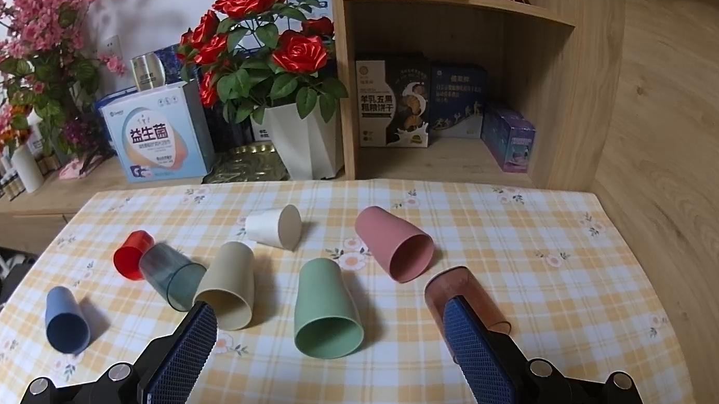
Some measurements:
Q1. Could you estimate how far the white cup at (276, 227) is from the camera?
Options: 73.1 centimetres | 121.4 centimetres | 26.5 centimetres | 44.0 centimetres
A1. 44.0 centimetres

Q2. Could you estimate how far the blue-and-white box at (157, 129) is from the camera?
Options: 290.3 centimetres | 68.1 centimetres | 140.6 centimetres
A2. 68.1 centimetres

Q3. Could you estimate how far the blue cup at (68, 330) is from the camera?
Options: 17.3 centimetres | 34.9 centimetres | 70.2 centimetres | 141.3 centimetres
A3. 34.9 centimetres

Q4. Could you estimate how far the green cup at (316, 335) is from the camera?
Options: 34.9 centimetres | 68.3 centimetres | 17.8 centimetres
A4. 34.9 centimetres

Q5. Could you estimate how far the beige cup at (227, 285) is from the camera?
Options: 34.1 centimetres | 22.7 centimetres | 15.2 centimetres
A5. 34.1 centimetres

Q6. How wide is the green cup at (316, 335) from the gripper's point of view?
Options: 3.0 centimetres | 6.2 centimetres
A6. 6.2 centimetres

